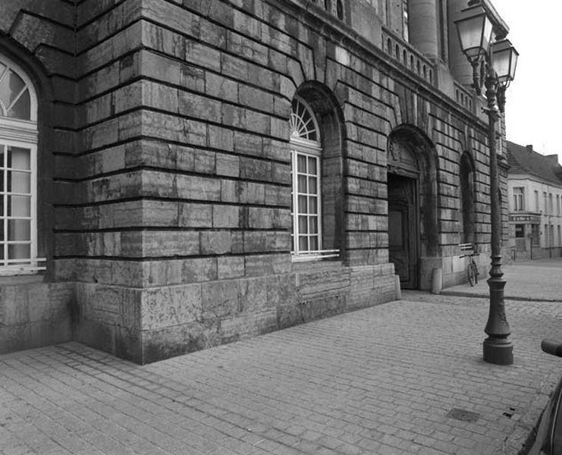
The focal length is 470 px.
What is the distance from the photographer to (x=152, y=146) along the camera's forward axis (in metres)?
6.29

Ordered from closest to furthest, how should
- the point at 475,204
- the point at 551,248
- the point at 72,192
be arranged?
the point at 72,192
the point at 475,204
the point at 551,248

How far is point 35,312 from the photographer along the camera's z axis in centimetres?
675

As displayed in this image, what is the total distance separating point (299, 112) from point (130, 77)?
4.44m

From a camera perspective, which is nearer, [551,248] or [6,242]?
[6,242]

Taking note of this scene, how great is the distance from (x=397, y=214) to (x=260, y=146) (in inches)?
320

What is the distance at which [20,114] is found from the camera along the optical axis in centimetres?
721

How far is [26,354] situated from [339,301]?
579cm

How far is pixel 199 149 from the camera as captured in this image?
22.6ft

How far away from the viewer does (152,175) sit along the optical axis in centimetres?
626

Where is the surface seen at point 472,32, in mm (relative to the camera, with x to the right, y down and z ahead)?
(2778, -2827, 6762)

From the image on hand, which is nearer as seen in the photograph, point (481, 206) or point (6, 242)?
point (6, 242)

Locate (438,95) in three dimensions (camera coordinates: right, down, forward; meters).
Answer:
(4.95, -4.13, 14.59)

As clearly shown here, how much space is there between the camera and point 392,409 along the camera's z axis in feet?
14.5

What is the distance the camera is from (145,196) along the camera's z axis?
6.16 metres

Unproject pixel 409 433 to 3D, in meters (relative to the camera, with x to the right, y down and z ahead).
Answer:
(1.07, 1.72, 3.89)

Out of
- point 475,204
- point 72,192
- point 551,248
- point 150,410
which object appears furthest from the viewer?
point 551,248

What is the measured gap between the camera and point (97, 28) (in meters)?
7.06

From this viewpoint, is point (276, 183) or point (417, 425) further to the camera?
point (276, 183)

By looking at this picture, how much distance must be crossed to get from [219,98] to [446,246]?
10.3 meters

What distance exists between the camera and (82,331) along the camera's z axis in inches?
277

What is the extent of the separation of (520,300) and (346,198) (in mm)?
5760

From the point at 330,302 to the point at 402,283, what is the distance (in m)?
6.09
